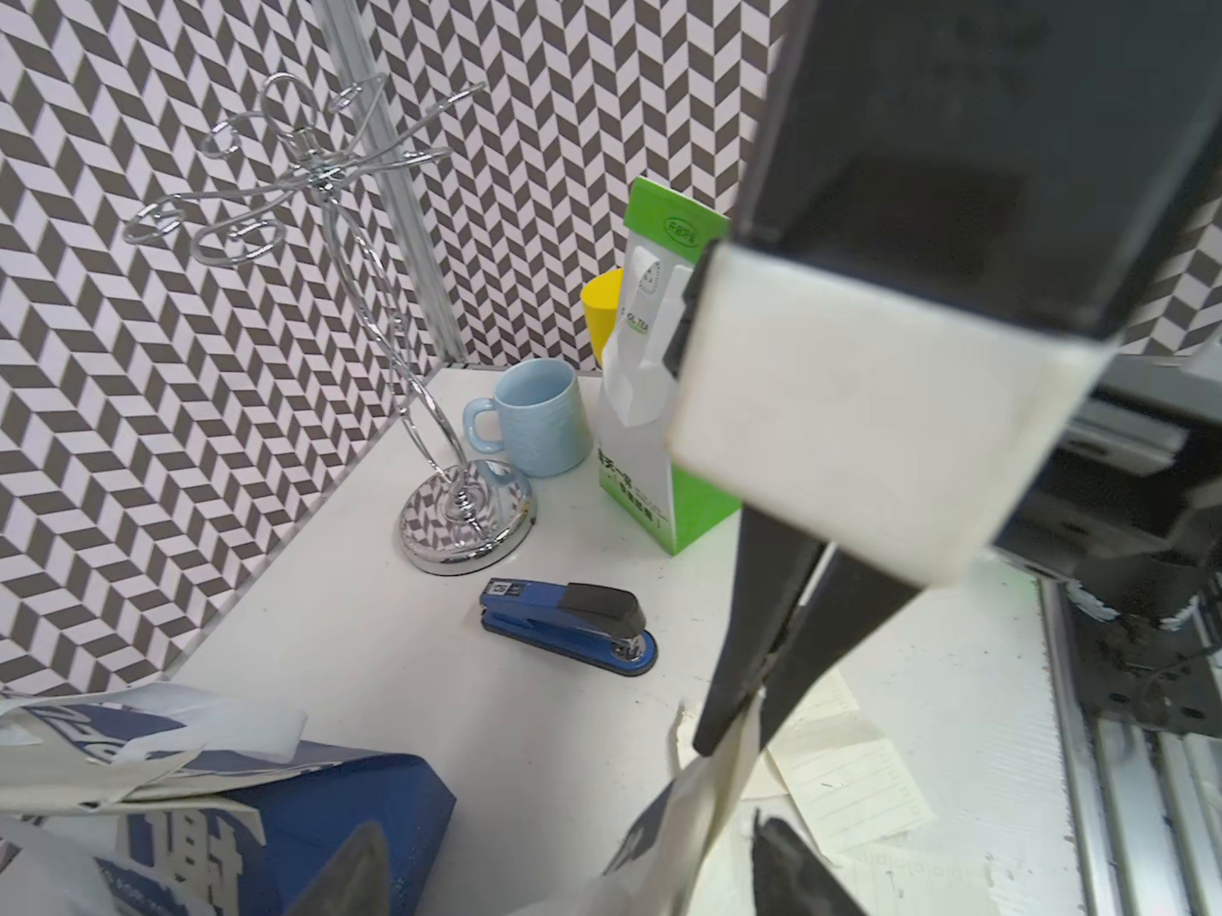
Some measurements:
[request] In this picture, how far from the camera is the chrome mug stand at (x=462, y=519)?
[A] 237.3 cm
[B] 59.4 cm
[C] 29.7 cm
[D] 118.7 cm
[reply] [B]
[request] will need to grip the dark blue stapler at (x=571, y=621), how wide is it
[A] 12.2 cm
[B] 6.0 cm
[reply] [B]
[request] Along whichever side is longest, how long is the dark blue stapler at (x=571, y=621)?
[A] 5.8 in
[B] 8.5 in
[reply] [A]
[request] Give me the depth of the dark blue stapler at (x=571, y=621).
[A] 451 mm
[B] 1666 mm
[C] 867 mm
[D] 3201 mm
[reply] [A]
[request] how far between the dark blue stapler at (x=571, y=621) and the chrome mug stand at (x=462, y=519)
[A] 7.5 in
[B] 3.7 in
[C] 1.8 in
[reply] [A]
